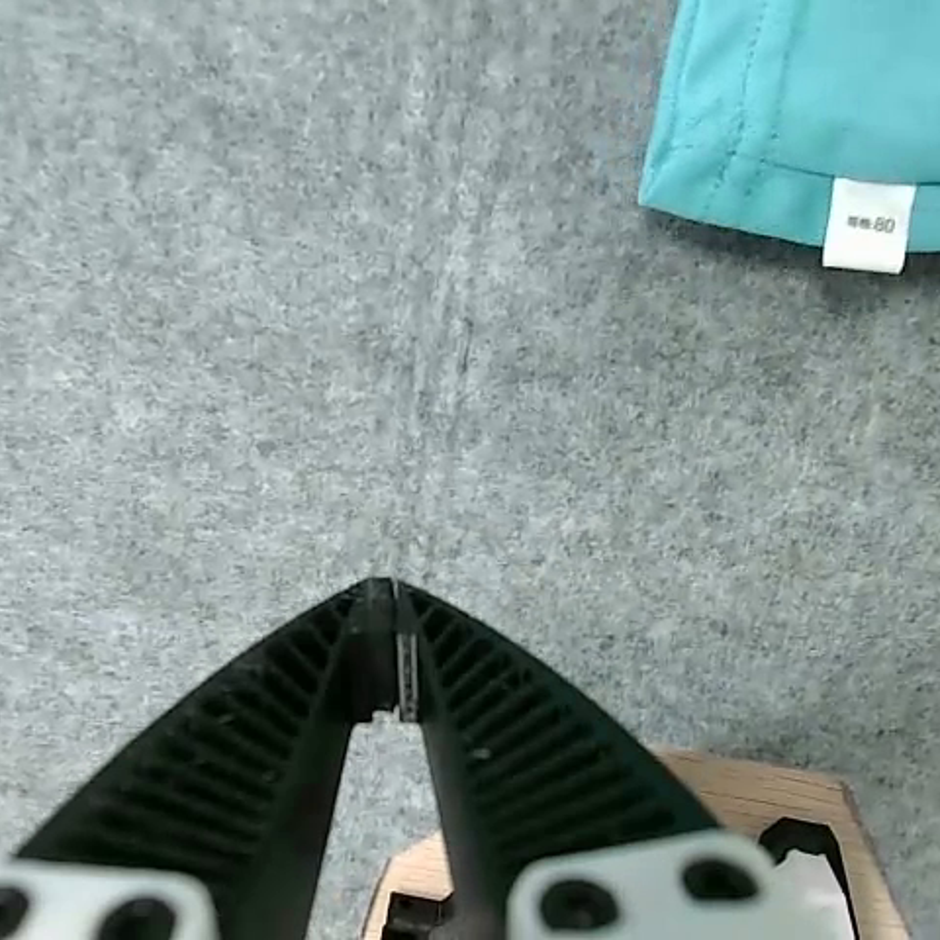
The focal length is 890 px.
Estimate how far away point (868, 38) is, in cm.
16.3
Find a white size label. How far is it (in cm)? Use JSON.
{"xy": [870, 220], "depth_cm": 17.3}
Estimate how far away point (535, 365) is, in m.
0.196
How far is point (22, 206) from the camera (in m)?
0.190
